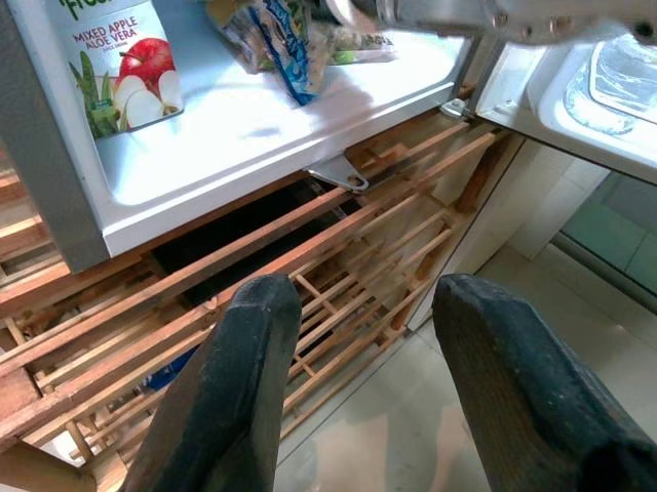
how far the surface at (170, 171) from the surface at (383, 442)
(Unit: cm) 77.5
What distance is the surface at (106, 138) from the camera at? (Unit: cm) 26.4
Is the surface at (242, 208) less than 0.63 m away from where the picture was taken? yes
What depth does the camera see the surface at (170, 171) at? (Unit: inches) 10.5
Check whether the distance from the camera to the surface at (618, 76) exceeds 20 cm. yes
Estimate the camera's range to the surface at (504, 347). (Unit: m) 0.068
